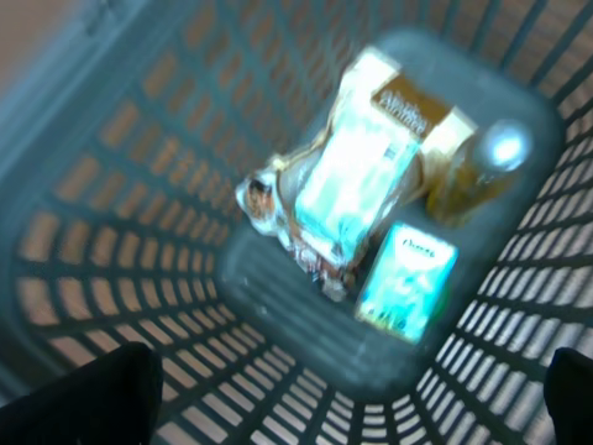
What distance is the bottle at pixel (x=487, y=162) from the camera at?
[A] 42.7 centimeters
[B] 9.0 centimeters
[C] 15.1 centimeters
[D] 25.4 centimeters

D

Let me know the length of the teal packet at pixel (x=415, y=260).
[A] 3.8 centimeters
[B] 7.5 centimeters

B

Edge to edge, how wide is the teal packet at pixel (x=415, y=260)?
[A] 7.5 centimeters
[B] 10.8 centimeters
[C] 3.6 centimeters
[D] 5.2 centimeters

D

Distance from the bottle at pixel (x=487, y=162) to the teal packet at pixel (x=415, y=260)?
[A] 0.8 centimeters
[B] 1.7 centimeters
[C] 8.4 centimeters
[D] 3.8 centimeters

C

